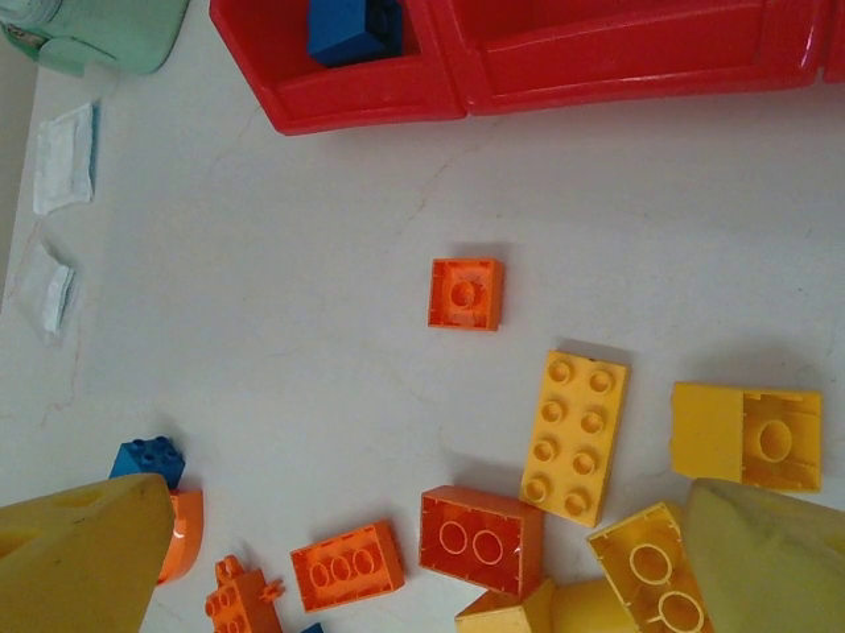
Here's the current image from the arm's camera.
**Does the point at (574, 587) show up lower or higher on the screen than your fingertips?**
lower

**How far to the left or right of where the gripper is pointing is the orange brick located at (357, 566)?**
3.3 cm to the left

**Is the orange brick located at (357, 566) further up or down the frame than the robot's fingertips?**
down

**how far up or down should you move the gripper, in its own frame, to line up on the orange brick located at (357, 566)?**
15.2 cm down

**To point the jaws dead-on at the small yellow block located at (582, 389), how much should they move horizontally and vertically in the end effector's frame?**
6.1 cm to the right and 4.4 cm down

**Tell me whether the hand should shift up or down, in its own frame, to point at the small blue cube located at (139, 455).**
down

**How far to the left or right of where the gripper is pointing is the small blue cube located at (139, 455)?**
19.2 cm to the left

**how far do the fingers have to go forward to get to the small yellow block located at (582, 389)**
~9.9 cm

